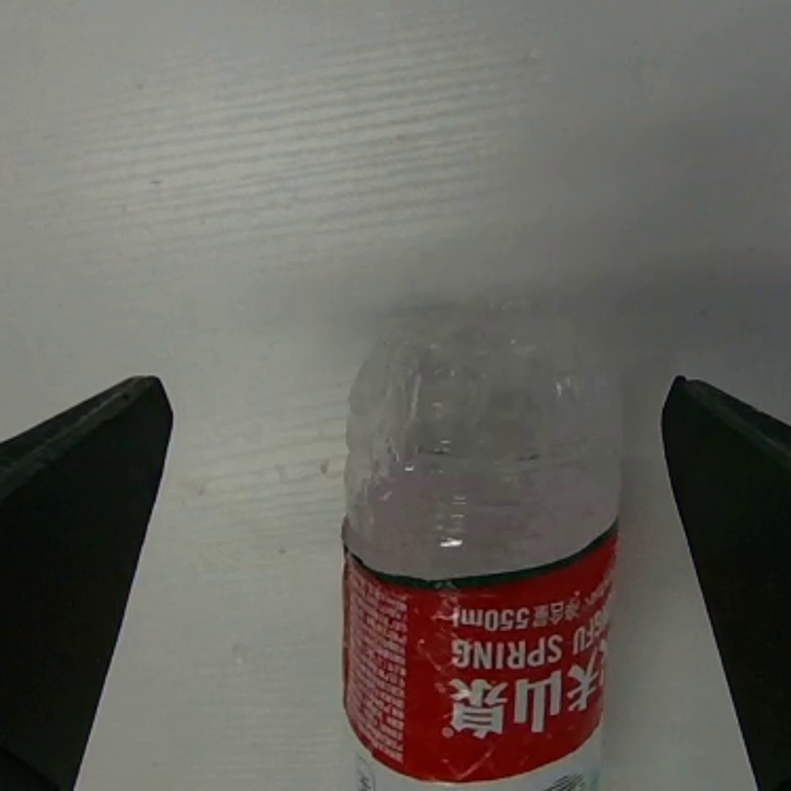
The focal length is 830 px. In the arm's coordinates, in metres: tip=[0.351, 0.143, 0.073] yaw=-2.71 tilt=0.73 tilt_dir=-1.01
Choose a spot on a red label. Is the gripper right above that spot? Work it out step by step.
Red label: at (475, 676)
Going straight down, the gripper lands at: (447, 324)
Error right in the image ≈ 0.011 m
Error up in the image ≈ -0.060 m
Image right, in the arm's axes = (cos(yaw), sin(yaw)) = (cos(-2.71), sin(-2.71)) = (-0.908, -0.418)
Image up, in the arm's axes = (-sin(yaw), cos(yaw)) = (0.418, -0.908)
Move = error right × image right + error up × image up = 0.011 × (-0.908, -0.418) + (-0.060) × (0.418, -0.908) = (-0.035, 0.050) m
Target = tip + move = (0.351, 0.143) + (-0.035, 0.050) = (0.316, 0.193) m
Distance to move = √((-0.035)² + 0.050²) = 0.061 m
Lined up (within 0.02 m)? 0.061 ≥ 0.02, so no
